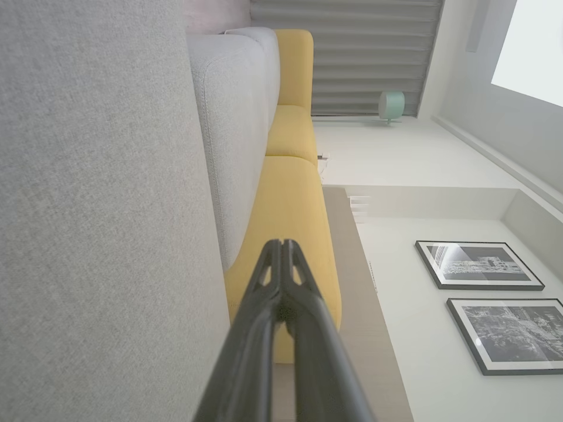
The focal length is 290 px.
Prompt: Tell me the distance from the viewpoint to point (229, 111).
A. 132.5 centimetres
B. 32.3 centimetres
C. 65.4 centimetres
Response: C

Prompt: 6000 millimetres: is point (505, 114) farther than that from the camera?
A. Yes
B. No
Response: B

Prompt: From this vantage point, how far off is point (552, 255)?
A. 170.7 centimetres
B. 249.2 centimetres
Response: A

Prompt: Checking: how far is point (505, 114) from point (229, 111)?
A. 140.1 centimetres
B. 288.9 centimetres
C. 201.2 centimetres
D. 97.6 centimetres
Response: B

